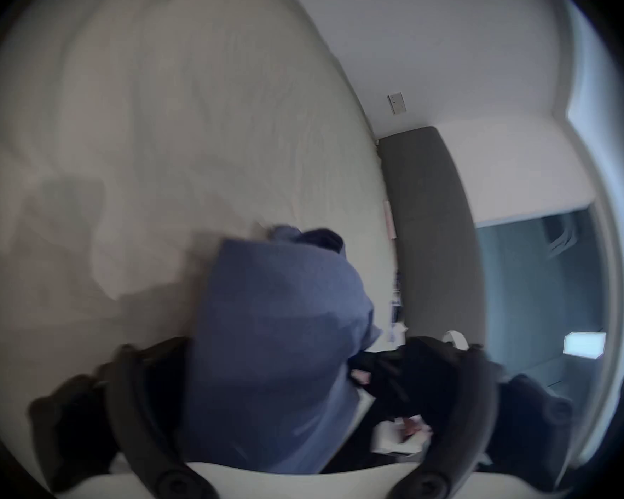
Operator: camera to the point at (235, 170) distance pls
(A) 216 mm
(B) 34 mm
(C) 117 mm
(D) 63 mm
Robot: C
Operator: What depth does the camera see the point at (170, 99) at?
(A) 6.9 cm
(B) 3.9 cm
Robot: A
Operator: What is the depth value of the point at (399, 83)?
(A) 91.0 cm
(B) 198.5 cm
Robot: A
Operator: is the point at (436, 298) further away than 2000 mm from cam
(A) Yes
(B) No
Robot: B
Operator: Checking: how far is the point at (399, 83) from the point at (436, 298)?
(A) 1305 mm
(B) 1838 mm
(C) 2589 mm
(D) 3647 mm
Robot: A
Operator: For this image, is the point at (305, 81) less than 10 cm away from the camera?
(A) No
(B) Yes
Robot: A
